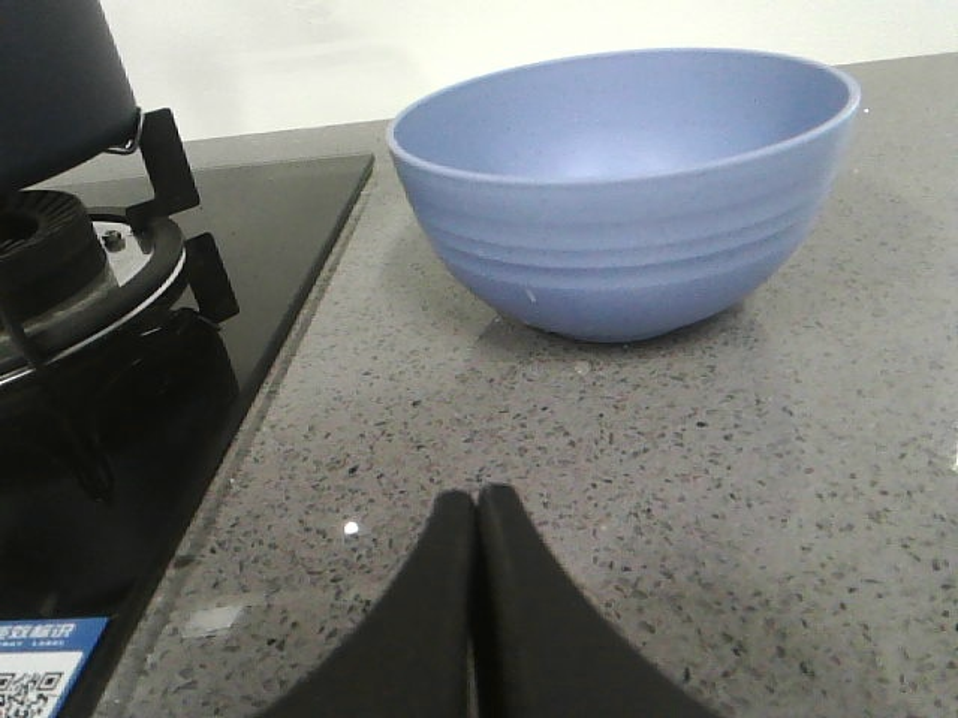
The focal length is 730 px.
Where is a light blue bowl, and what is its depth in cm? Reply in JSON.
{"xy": [629, 196], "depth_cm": 18.2}
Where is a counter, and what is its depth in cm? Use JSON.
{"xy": [717, 494], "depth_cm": 18.8}
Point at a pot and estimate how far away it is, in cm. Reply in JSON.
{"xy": [51, 77], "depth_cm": 27.3}
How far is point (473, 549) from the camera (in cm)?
9.2
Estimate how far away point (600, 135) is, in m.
0.31
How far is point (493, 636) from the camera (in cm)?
8.4
